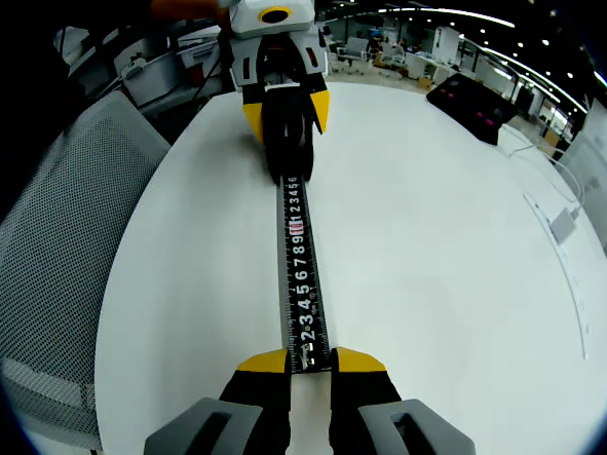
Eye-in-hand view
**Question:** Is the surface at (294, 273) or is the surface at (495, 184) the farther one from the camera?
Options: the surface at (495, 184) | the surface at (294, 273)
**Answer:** the surface at (495, 184)

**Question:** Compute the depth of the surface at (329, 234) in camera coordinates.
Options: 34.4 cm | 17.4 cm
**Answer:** 17.4 cm

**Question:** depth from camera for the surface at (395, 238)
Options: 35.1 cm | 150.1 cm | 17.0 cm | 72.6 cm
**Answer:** 17.0 cm

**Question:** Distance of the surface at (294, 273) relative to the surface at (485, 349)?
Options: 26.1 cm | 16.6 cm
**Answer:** 16.6 cm

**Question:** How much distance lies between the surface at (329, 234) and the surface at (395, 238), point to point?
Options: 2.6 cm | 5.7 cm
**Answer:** 5.7 cm

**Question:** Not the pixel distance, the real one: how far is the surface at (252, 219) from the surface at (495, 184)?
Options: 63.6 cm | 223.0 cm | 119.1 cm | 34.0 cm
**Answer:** 34.0 cm

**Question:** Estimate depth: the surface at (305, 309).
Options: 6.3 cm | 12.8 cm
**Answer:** 12.8 cm

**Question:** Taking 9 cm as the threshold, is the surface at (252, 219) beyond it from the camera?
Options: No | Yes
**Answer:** Yes

